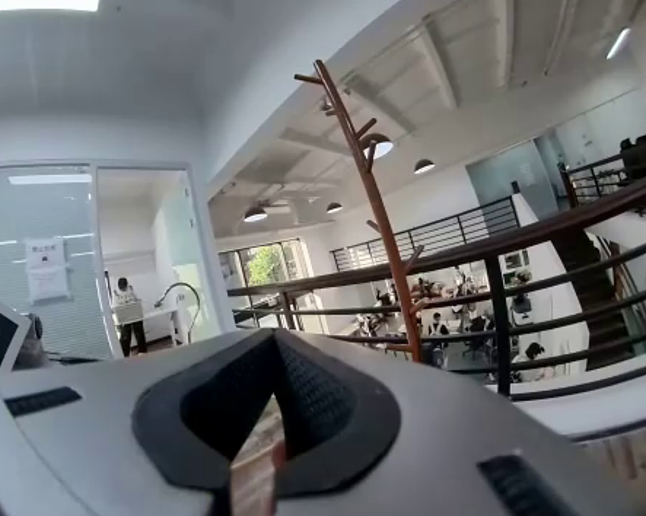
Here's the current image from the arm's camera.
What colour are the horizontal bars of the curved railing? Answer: The bars of the railing are black.
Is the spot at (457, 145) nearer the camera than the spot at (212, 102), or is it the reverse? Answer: The spot at (212, 102).
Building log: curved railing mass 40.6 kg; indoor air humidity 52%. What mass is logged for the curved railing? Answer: The logged mass of the curved railing is 40.6 kg.
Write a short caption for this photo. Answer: Upper floor overlooking a busy workspace
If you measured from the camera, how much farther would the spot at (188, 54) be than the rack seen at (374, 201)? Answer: Looks like 0.91 meters.
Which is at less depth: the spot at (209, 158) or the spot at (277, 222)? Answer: I'd say the spot at (209, 158).
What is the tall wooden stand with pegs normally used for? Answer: It is normally used for hanging up coats, hats and bags.
